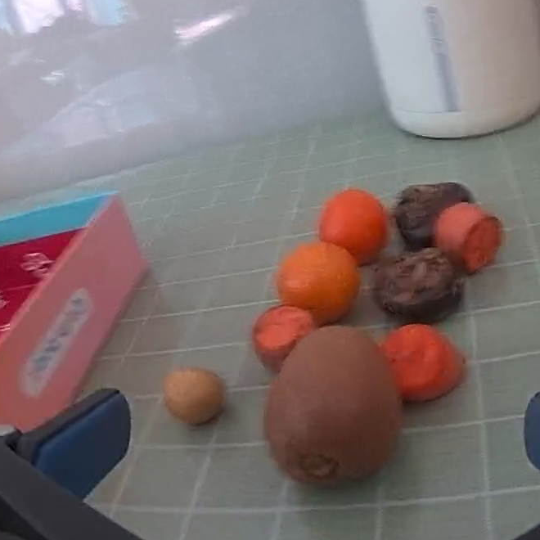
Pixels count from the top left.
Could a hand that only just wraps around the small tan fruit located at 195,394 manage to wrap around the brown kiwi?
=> No
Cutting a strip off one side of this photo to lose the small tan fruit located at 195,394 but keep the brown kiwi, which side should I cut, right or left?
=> Left
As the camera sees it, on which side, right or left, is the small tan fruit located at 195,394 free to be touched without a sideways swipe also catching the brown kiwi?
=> Left
